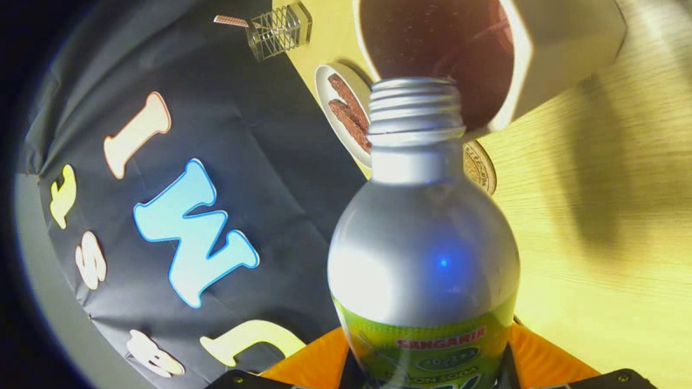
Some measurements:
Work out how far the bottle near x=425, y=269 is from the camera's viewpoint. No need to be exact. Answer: It's roughly 7 cm from the lens.
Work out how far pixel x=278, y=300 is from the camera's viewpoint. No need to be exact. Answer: It's roughly 64 cm from the lens.
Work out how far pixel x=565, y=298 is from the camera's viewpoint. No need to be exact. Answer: It's roughly 24 cm from the lens.
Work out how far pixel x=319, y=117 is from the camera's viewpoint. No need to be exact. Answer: It's roughly 69 cm from the lens.
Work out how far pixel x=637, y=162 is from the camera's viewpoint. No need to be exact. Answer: It's roughly 10 cm from the lens.
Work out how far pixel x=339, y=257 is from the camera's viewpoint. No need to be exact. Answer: It's roughly 8 cm from the lens.
